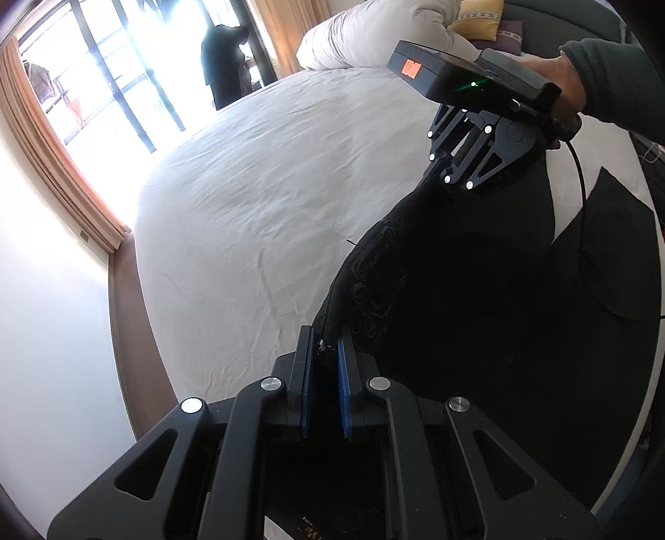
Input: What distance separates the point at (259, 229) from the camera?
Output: roughly 334 millimetres
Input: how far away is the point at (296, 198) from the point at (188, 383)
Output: roughly 282 millimetres
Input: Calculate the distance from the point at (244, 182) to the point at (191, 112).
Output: roughly 2316 millimetres
